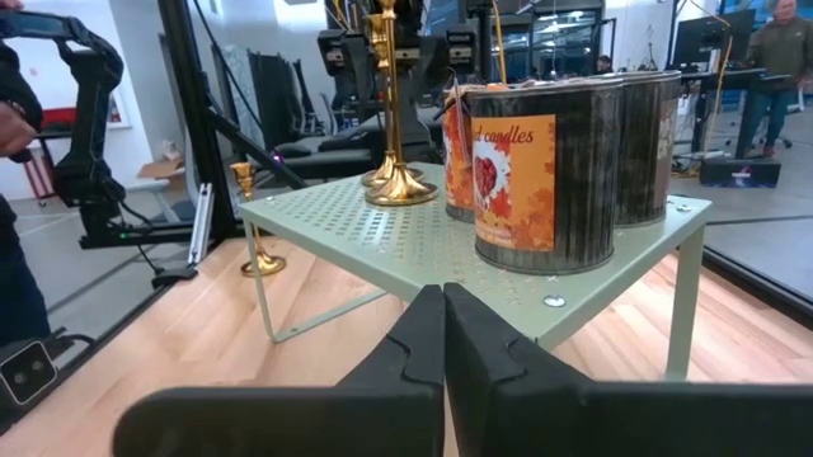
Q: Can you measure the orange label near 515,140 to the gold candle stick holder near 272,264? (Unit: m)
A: About 0.528 m.
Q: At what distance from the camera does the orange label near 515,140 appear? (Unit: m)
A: About 0.170 m.
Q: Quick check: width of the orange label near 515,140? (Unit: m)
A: Roughly 0.037 m.
